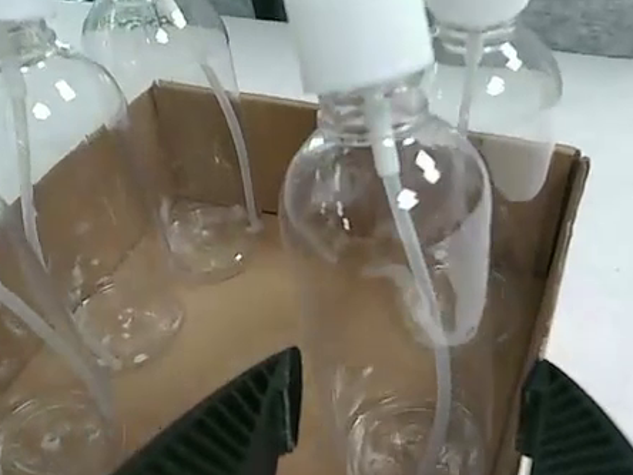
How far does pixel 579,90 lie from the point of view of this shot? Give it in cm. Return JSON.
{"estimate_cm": 31.9}
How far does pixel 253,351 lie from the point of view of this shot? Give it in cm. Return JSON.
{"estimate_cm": 22.4}
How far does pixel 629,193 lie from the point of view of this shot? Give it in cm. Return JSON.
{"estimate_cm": 26.0}
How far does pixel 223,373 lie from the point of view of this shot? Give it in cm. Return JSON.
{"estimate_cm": 21.8}
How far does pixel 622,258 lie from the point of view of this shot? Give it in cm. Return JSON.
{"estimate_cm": 23.5}
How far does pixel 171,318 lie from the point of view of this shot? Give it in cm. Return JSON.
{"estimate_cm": 23.1}
